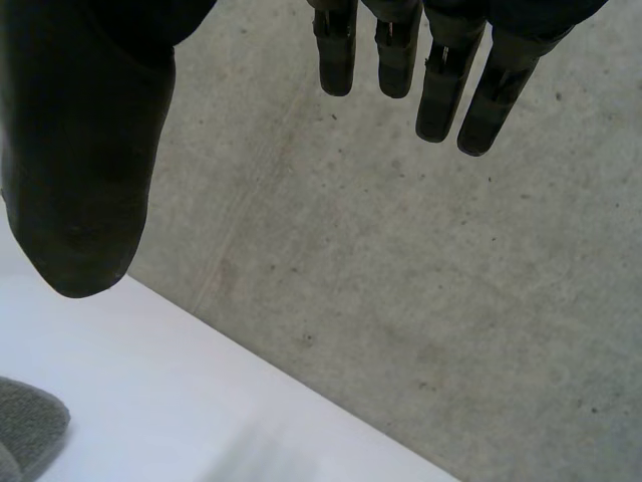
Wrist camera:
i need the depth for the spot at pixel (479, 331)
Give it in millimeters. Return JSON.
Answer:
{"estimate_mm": 620}
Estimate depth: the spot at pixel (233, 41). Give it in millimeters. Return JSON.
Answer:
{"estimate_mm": 677}
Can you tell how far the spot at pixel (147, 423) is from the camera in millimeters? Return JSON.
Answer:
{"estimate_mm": 435}
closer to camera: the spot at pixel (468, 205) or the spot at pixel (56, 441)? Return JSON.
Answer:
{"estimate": "spot at pixel (56, 441)"}
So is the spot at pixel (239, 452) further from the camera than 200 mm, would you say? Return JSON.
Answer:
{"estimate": true}
